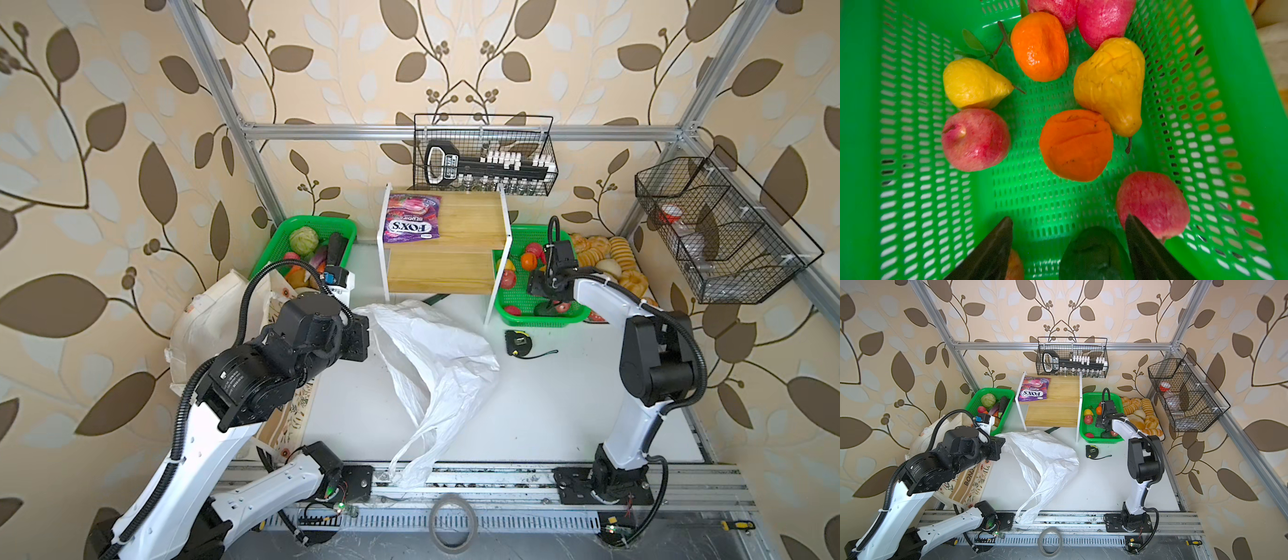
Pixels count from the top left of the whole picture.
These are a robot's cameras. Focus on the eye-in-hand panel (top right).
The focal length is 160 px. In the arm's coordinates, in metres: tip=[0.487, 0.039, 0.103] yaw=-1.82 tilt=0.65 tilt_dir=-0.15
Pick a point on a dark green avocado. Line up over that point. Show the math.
Dark green avocado: pixel (1094, 252)
Where the gripper would land: (1073, 198)
Error right in the picture ≈ 0.017 m
Error up in the picture ≈ -0.028 m
Picture right, in the arm's axes = (cos(yaw), sin(yaw)) = (cos(-1.82), sin(-1.82)) = (-0.247, -0.969)
Picture up, in the arm's axes = (-sin(yaw), cos(yaw)) = (0.969, -0.247)
Move = error right · picture right + error up · picture up = 0.017 · (-0.247, -0.969) + (-0.028) · (0.969, -0.247) = (-0.031, -0.010) m
Goal = tip + move = (0.487, 0.039) + (-0.031, -0.010) = (0.456, 0.029) m
Distance to move = √((-0.031)² + (-0.010)²) = 0.033 m
Lined up before moving (within 0.02 m)? 0.033 ≥ 0.02, so no
